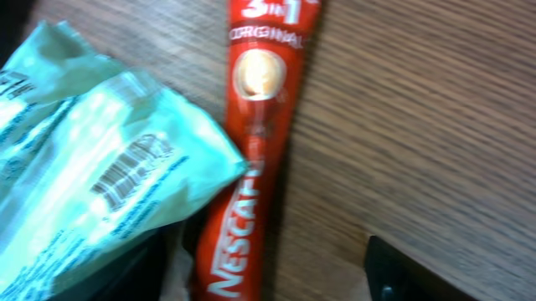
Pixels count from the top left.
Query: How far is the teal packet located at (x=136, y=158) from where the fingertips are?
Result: 0.052 m.
